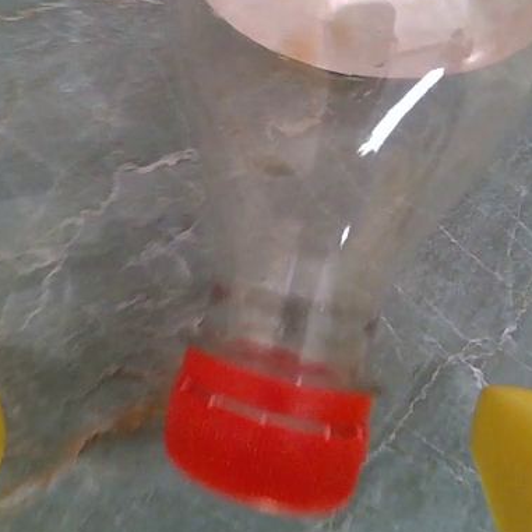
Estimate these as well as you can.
A grasp on the red cap requires a jaw opening of about 1.6 centimeters.
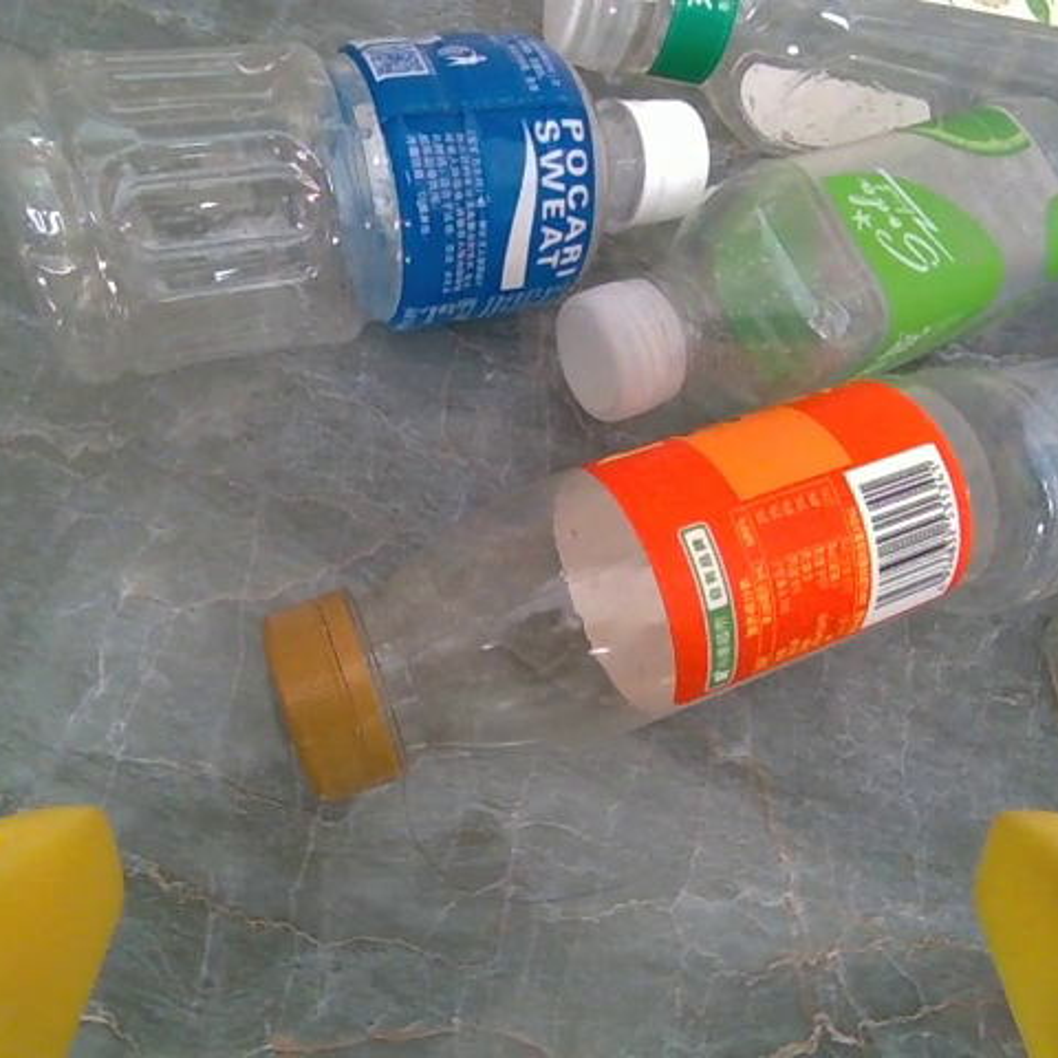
A grasp on the Pocari Sweat bottle at (x=217, y=203) requires a jaw opening of about 5.3 centimeters.
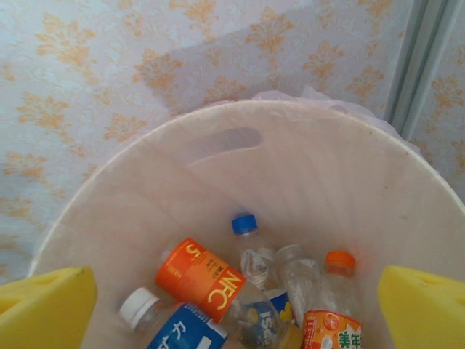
A grasp on the orange-label bottle at (x=192, y=274) requires a jaw opening of about 5.0 centimeters.
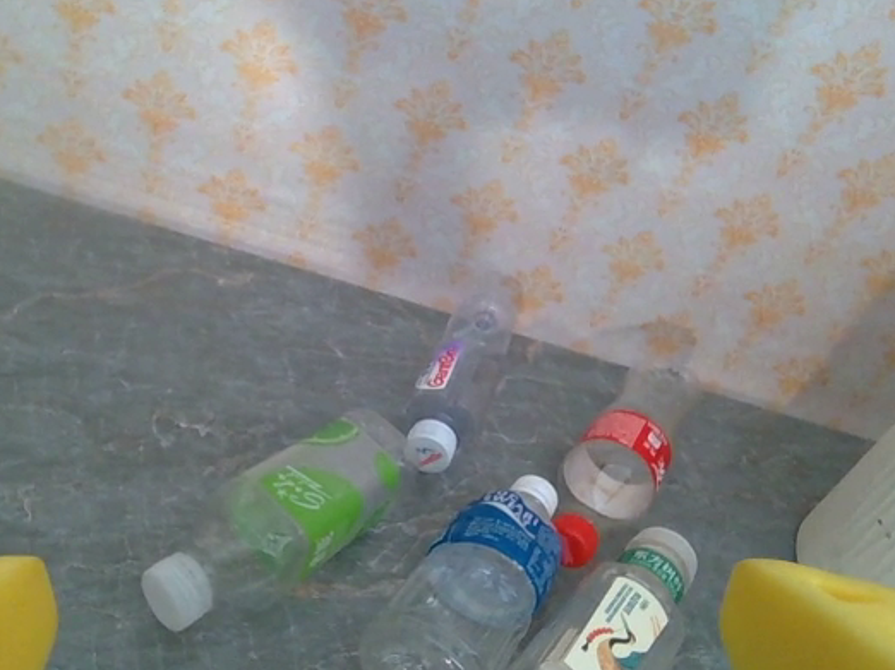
A grasp on the slim bottle at (x=282, y=516) requires a jaw opening of about 6.2 centimeters.
